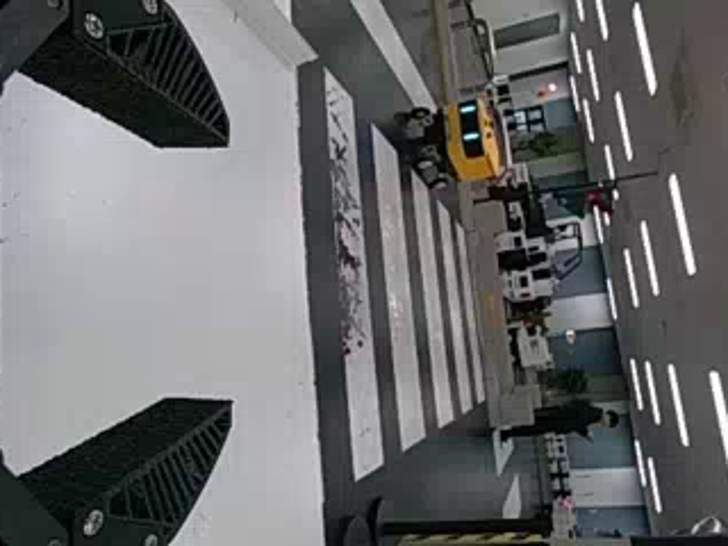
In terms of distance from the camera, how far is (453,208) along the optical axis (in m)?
6.094

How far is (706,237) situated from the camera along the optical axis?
4.929m

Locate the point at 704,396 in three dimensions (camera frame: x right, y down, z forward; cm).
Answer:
(433.2, 158.6, 588.6)

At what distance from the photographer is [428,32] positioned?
6377 millimetres

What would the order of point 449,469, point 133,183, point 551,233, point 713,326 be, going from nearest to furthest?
point 133,183, point 449,469, point 713,326, point 551,233

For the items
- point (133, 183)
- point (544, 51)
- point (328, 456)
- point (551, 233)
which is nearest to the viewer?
point (133, 183)

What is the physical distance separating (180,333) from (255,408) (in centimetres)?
13.1

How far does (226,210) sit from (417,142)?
4426 millimetres

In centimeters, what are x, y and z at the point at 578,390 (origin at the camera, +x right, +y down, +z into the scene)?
(638.6, 348.6, 1412.4)

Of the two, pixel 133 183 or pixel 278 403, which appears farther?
pixel 278 403

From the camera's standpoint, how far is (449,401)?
4449 mm

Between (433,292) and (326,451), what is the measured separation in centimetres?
243.9

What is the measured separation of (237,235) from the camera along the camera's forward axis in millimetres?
557

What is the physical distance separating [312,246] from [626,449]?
14.261 meters

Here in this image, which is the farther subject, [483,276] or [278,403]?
[483,276]

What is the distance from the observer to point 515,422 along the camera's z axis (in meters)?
6.301

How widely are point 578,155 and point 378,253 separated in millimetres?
13943

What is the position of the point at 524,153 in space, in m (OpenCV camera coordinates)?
(5.157, -3.843, 15.427)

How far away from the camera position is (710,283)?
498.3 centimetres

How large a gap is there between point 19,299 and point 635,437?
1554.9 centimetres

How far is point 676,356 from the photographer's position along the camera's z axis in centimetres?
703.0

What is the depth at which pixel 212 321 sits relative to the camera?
0.497 m

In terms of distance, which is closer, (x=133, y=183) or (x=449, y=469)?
(x=133, y=183)
